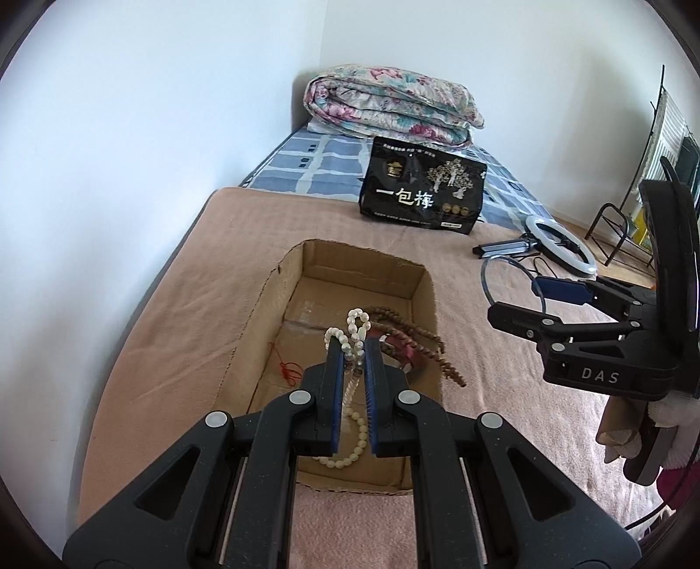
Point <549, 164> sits 139 centimetres from the camera.
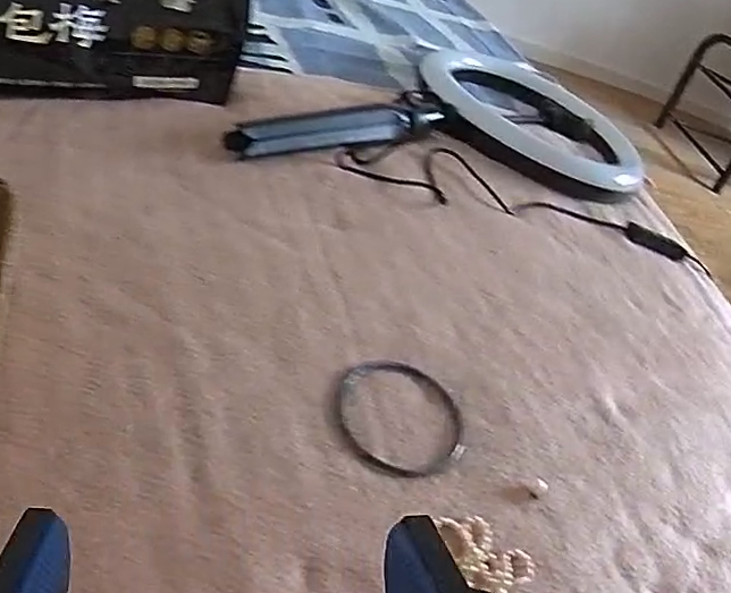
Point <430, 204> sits 52 centimetres from the camera.
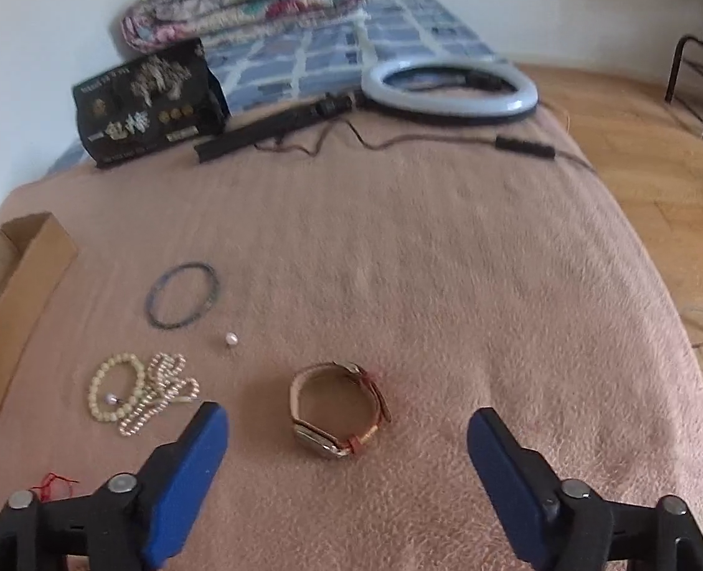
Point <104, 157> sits 49 centimetres from the camera.
